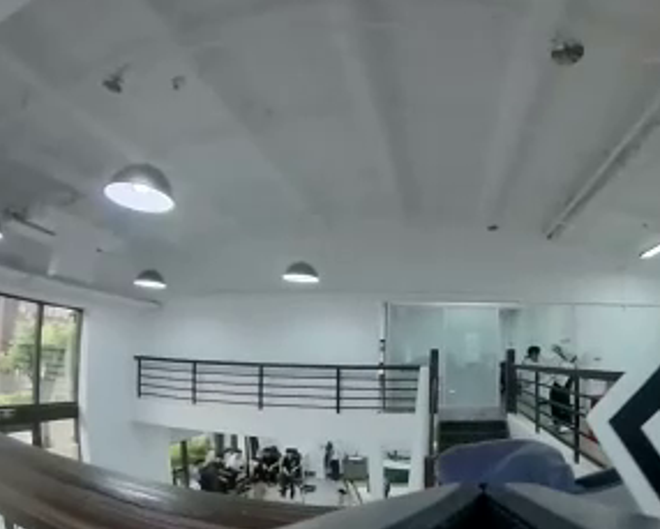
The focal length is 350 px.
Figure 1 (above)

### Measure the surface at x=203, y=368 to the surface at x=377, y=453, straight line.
Estimated: 13 feet.

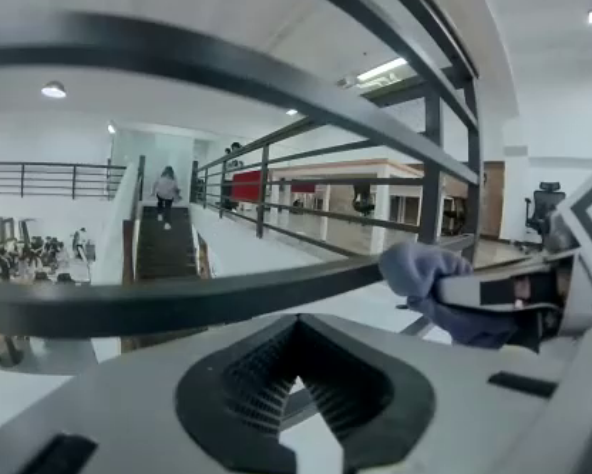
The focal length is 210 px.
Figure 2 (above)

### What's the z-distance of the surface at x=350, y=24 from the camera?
Somewhere near 9 feet.

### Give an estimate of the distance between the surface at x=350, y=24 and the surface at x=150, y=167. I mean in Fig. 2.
Just about 24 feet.

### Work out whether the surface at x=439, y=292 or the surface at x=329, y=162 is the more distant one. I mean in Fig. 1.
The surface at x=439, y=292 is the farther one.

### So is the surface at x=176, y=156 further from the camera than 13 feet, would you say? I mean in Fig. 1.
yes

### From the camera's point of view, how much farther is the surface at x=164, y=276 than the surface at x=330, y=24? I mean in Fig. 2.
By about 4 feet.

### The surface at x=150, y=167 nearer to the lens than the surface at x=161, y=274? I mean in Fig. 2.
no

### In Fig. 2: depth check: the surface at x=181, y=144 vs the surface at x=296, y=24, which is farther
Looks like the surface at x=181, y=144.

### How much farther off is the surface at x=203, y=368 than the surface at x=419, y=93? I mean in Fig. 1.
Estimated 14 feet.

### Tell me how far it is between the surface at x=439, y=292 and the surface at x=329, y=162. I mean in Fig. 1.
~10 feet

